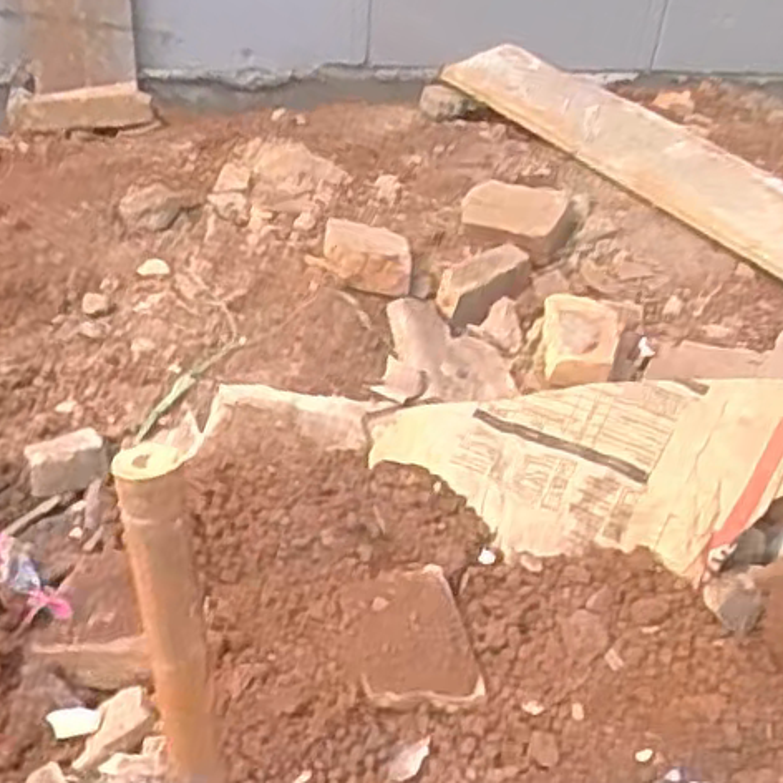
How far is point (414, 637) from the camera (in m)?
0.980
